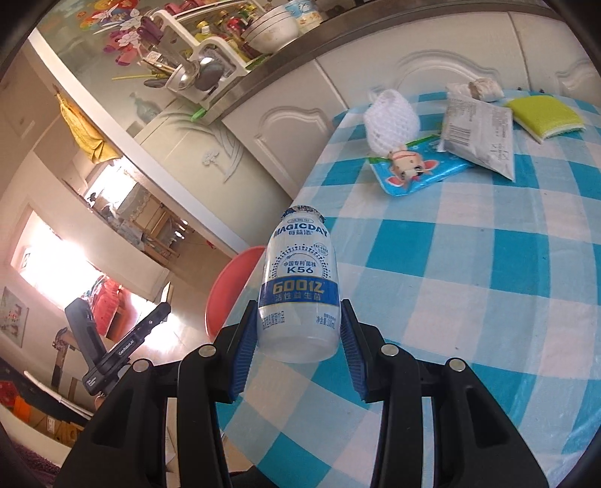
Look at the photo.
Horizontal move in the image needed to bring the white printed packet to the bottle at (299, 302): left.
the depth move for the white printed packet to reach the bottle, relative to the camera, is closer
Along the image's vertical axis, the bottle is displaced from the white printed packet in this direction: down.
